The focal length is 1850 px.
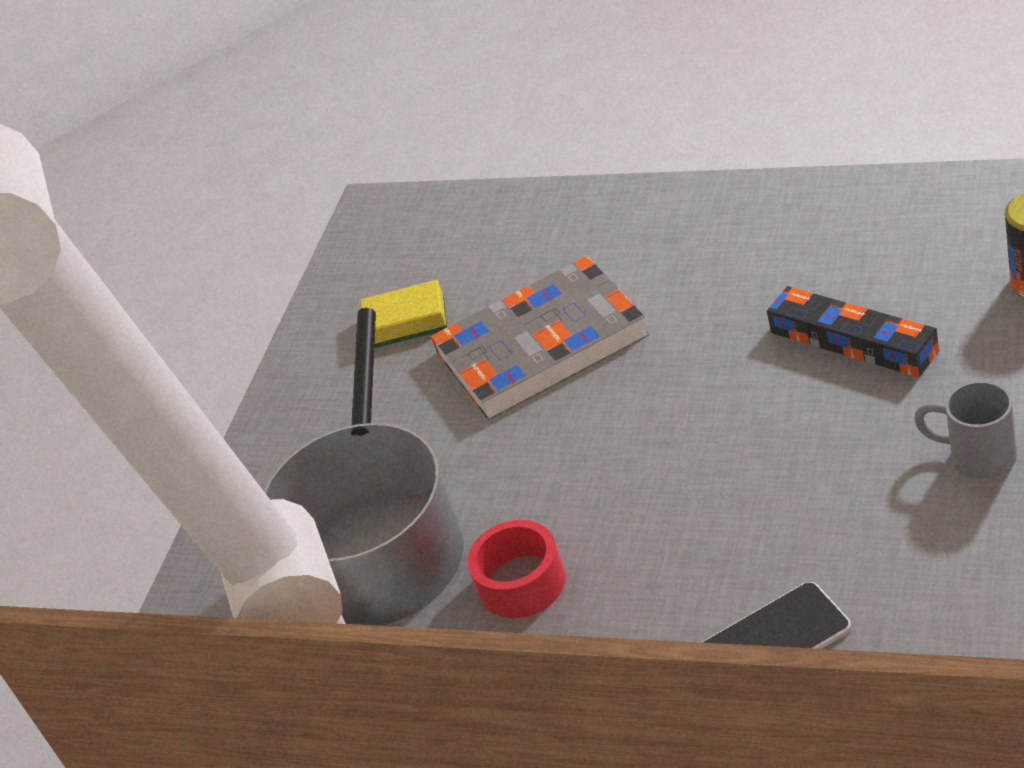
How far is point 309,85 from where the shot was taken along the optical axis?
14.339 ft

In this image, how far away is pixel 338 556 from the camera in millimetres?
2069

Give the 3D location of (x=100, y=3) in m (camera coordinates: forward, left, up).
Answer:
(4.367, 0.973, 0.900)

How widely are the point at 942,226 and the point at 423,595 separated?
2.571ft

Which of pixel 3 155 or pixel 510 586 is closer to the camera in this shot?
pixel 3 155

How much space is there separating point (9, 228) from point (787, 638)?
862mm

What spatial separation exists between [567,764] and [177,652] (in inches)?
15.08

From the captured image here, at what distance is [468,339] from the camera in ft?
7.37

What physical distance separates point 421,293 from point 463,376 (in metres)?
0.18

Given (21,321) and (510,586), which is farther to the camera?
(510,586)

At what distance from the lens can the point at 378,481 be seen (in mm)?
2106

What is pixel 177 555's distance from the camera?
2139mm

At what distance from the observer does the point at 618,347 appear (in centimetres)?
220.7

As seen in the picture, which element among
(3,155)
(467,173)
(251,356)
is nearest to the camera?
(3,155)

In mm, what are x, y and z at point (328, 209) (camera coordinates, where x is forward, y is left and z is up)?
(3985, 396, 377)

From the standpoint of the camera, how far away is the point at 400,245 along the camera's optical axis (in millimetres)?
2466

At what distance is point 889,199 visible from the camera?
228.9cm
